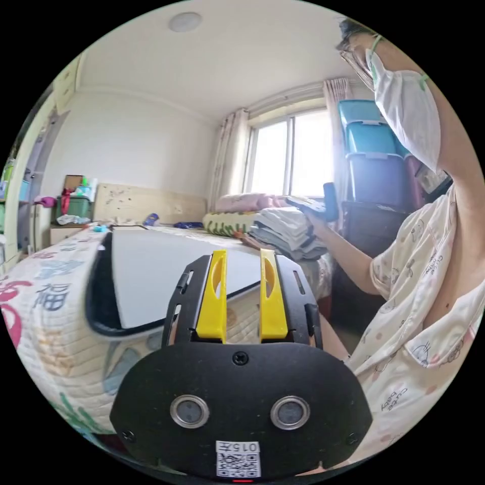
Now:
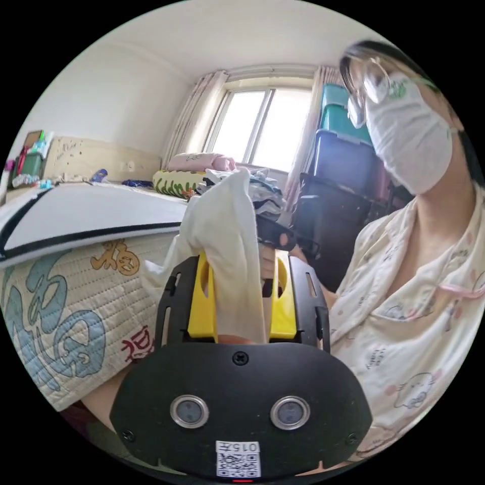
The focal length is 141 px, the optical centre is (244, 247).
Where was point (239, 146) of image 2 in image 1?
[277, 181]
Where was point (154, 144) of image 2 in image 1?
[197, 188]
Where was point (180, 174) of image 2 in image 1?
[229, 216]
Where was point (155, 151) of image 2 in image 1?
[199, 194]
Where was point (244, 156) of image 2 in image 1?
[284, 189]
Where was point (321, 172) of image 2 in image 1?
[360, 196]
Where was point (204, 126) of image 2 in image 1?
[239, 165]
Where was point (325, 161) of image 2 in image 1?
[361, 185]
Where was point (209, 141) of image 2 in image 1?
[247, 180]
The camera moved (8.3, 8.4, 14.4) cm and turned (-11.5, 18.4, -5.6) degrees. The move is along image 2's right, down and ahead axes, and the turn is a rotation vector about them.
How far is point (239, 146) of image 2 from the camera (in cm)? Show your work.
In image 1: (277, 181)
Lens distortion: too large to triangulate
Depth: about 265.9 cm
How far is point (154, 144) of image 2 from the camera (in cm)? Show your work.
In image 1: (197, 188)
Lens distortion: too large to triangulate
Depth: about 268.2 cm
